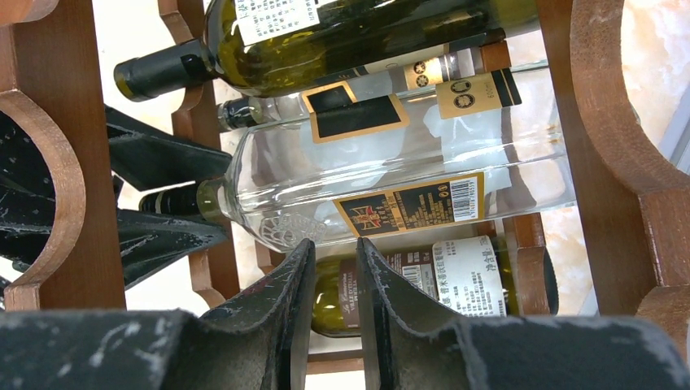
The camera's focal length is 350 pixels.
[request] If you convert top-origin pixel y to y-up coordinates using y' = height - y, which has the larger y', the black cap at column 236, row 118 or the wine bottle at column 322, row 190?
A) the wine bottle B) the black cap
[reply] B
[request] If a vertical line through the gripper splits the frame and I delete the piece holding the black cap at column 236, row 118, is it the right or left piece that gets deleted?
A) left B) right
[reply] A
